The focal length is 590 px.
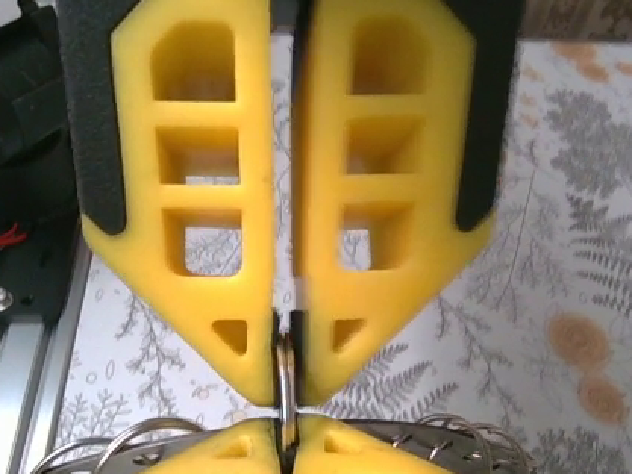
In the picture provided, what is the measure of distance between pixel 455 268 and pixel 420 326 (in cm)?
31.2

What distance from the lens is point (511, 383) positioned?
37.0 cm

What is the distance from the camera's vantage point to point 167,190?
77mm

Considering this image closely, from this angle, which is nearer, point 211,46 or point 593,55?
point 211,46

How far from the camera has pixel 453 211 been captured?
0.08 metres

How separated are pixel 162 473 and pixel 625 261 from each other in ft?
1.46

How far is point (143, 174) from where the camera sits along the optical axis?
76 millimetres

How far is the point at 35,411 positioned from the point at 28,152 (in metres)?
0.15

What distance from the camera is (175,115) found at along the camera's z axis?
75mm

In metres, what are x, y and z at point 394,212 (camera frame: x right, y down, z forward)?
(0.011, -0.004, 0.086)

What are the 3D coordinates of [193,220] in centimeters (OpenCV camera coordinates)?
(-1.7, -0.2, 8.3)

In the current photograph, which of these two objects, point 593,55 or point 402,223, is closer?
point 402,223

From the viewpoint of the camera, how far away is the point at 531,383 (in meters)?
0.37

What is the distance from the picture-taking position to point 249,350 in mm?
85

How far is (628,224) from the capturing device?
469mm

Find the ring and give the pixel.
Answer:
[285,383]

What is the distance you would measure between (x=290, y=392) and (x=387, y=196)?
32 mm
